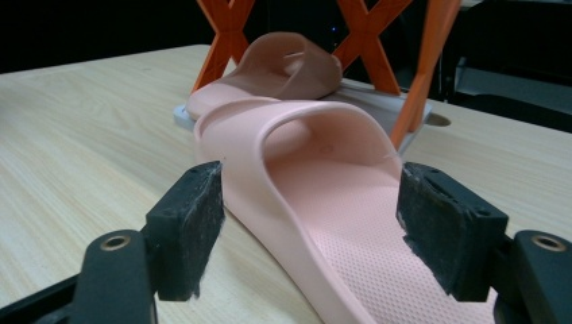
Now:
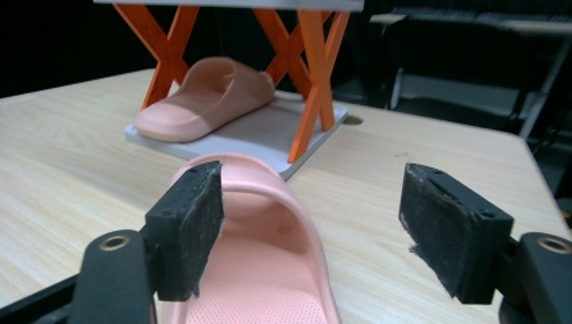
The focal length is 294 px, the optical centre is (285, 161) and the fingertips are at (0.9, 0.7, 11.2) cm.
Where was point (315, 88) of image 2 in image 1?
[420, 79]
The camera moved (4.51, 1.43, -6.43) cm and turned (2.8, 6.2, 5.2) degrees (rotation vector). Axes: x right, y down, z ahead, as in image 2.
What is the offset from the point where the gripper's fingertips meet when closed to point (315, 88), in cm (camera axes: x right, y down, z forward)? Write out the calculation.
Match in image 1: (420, 79)
Lens distortion: small
Without the rotation = (420, 79) rotated by (-2.8, -6.2, -5.2) degrees = (375, 87)
Parallax in x = 375 − 315 = 60 px
Pixels from centre = 375 − 285 = 90 px
Depth = (focal length × move right − pixels from centre × move ahead) ÷ parallax = (294 × 4.51 − 90 × (-6.43)) ÷ 60 = (1325.94 − (-578.7)) ÷ 60 = 1904.64 ÷ 60 = 31.7 cm
Right of the camera = (x − centre x) × depth ÷ focal length = (315 − 285) × 31.7 ÷ 294 = 3.2 cm
Down from the camera = (y − centre y) × depth ÷ focal length = (88 − 161) × 31.7 ÷ 294 = -7.9 cm
Offset = (right, down, depth) − fingertips = (3.2, -7.9, 31.7) − (0.9, 0.7, 11.2) = (2.3, -8.6, 20.5) cm
Between the fingers? no
